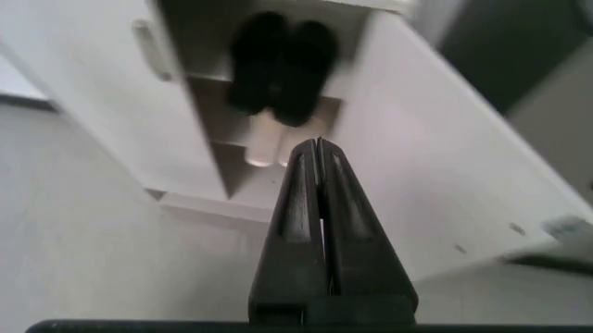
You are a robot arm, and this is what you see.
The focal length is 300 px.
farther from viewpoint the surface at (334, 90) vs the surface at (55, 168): surface at (55, 168)
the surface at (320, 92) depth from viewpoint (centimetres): 52.1
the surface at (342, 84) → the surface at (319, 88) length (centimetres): 4.5
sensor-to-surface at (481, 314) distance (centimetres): 93.3
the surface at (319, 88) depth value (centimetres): 51.6
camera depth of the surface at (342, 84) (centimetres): 52.9
